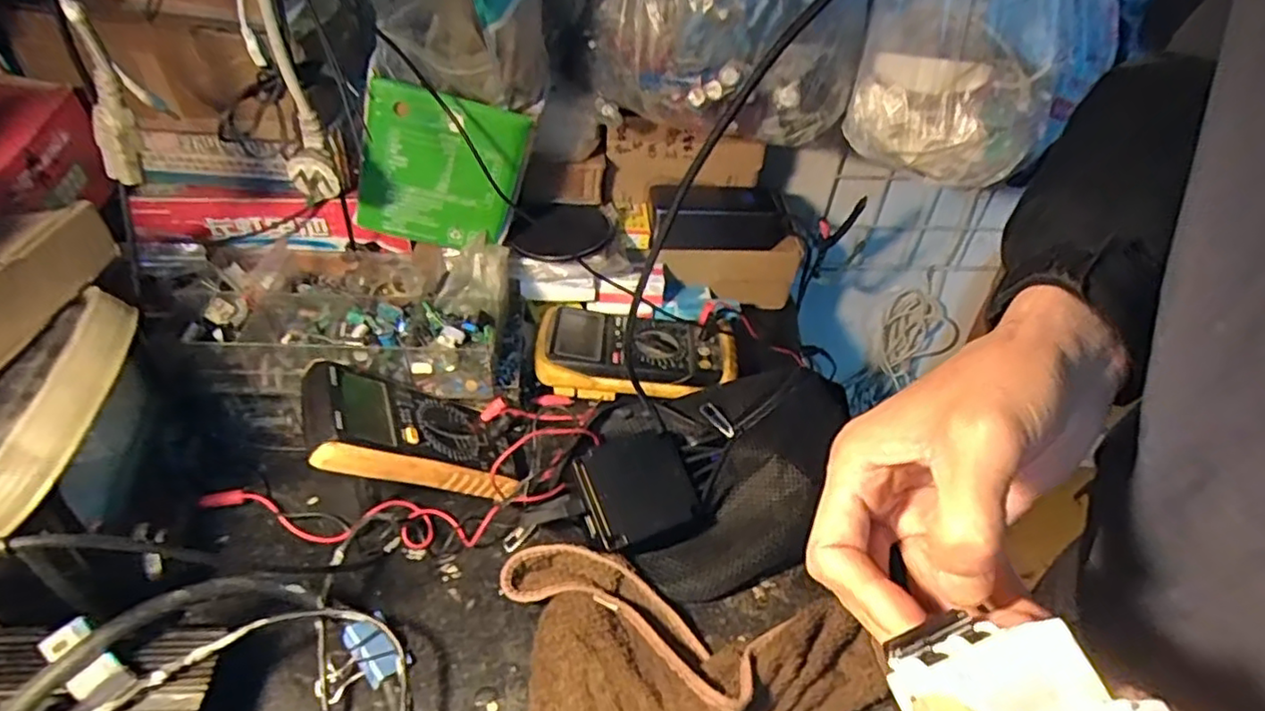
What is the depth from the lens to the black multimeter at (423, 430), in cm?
49.0
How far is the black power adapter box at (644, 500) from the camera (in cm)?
48.6
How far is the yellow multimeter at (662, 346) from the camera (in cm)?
62.7
